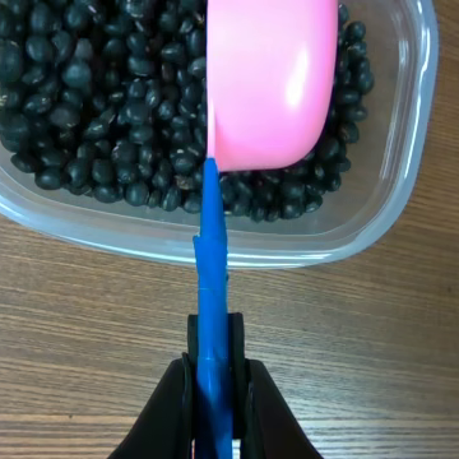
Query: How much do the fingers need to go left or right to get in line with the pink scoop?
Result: right 1.4 cm
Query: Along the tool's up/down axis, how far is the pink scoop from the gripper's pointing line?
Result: up 7.2 cm
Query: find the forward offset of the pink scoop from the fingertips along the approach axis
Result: 5.1 cm
